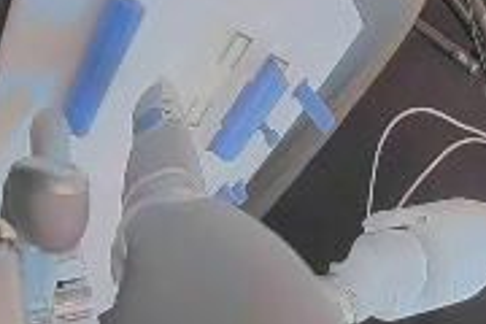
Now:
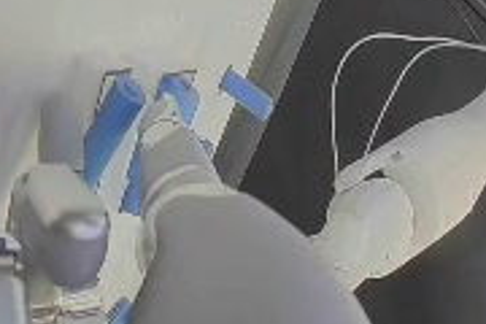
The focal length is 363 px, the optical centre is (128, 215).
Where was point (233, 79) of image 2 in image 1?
[306, 90]
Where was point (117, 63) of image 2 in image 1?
[242, 29]
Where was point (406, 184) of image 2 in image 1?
[426, 246]
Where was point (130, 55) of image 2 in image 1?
[251, 28]
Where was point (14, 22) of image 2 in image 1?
out of view
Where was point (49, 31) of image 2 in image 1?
out of view
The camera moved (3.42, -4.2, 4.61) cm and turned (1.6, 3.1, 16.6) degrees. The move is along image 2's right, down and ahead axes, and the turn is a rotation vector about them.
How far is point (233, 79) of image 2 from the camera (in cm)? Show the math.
Same point in image 1: (306, 90)
Lens distortion: too large to triangulate
Estimated depth: about 26.5 cm
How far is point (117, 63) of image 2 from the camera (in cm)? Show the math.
Same point in image 1: (242, 29)
Lens distortion: too large to triangulate
Estimated depth: about 15.6 cm
